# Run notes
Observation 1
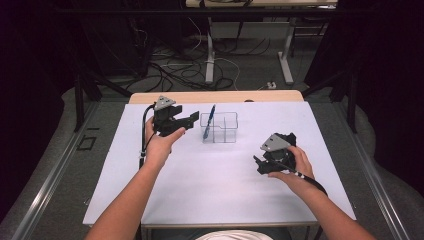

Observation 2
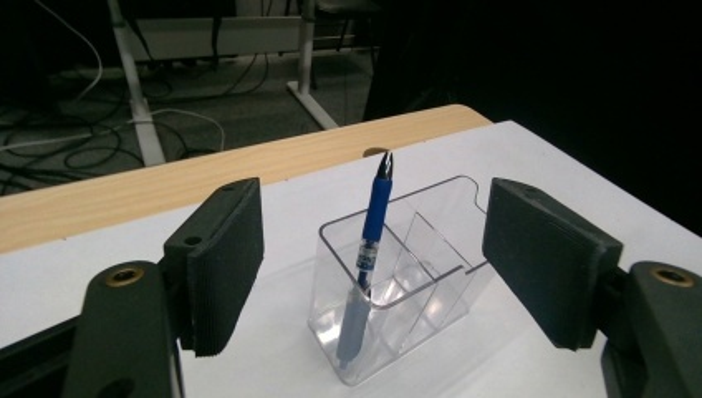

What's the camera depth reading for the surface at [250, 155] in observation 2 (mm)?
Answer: I'd estimate 445 mm.
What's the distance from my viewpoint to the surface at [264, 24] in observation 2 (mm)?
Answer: Estimated at 1493 mm.
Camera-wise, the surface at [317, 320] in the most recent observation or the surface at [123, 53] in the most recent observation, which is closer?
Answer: I'd say the surface at [317, 320] in the most recent observation.
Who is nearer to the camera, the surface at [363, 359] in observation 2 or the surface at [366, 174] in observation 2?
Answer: Going with the surface at [363, 359] in observation 2.
